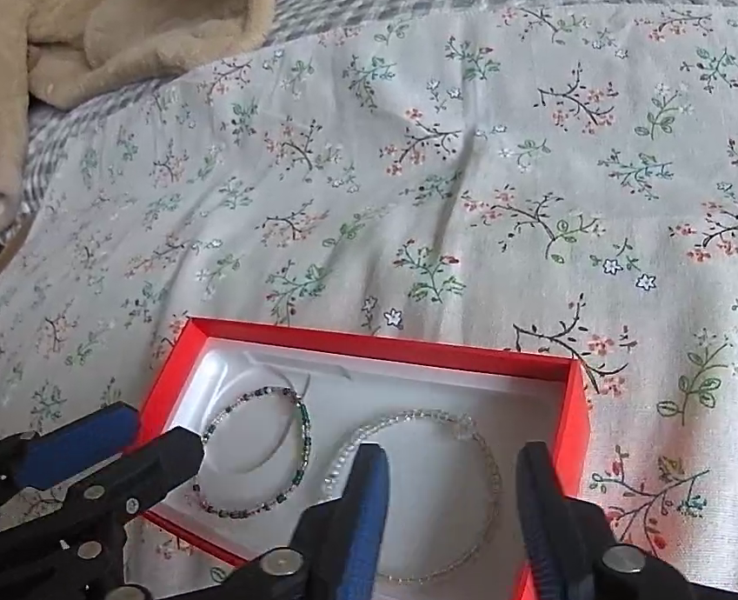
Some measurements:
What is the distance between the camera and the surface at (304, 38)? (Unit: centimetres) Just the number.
43.1

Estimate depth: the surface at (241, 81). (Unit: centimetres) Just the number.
45.6

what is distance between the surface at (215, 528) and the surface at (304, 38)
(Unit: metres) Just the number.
0.397

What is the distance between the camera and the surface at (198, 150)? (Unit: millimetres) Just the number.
488

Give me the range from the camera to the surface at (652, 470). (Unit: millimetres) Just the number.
174

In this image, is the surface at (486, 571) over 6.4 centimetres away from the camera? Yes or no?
yes

